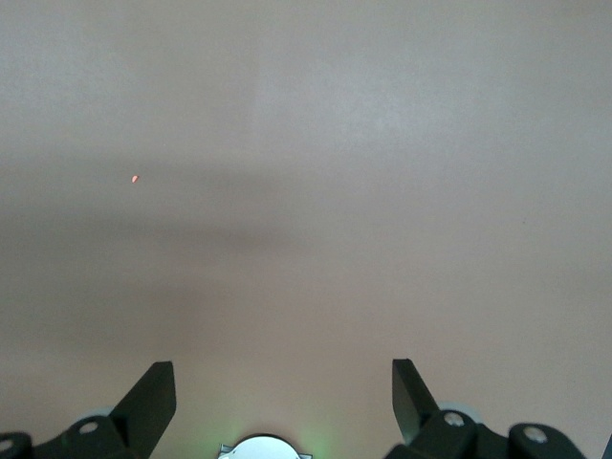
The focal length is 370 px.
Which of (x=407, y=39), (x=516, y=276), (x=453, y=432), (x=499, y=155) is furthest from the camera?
(x=516, y=276)

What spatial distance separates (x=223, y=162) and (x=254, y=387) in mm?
426

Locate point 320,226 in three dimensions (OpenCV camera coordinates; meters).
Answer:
(0.021, -0.008, 0.626)

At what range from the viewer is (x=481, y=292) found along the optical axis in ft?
2.158

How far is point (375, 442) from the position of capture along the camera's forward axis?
2.423 ft

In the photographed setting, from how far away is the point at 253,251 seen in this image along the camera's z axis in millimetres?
636

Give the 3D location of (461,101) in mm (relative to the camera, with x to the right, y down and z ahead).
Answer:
(240, -203, 577)

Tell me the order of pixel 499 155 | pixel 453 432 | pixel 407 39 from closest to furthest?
pixel 453 432
pixel 407 39
pixel 499 155

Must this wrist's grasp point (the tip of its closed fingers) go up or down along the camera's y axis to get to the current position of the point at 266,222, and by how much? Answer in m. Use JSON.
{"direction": "up", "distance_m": 0.074}

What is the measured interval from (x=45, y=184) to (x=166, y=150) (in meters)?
0.214

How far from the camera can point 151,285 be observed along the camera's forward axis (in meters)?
0.652

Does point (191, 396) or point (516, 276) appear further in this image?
point (191, 396)

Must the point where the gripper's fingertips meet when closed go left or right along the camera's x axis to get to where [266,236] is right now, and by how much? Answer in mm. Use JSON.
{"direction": "left", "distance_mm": 61}

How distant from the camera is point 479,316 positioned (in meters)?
0.670

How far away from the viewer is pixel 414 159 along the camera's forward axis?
0.599 metres

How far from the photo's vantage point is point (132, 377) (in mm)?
698

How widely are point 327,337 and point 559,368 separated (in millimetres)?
449

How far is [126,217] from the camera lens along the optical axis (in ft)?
2.035

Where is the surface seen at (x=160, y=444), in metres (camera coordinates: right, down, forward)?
(-0.298, 0.429, 0.737)

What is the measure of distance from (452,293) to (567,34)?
1.444ft

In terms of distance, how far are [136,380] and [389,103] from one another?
675 millimetres

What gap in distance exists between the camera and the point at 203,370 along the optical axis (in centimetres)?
69.5

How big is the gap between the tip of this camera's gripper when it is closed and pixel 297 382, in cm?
58.5

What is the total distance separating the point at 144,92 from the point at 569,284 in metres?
0.789

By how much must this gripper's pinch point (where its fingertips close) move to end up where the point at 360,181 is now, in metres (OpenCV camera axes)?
(0.097, -0.141, 0.444)

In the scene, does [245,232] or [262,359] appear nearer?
[245,232]
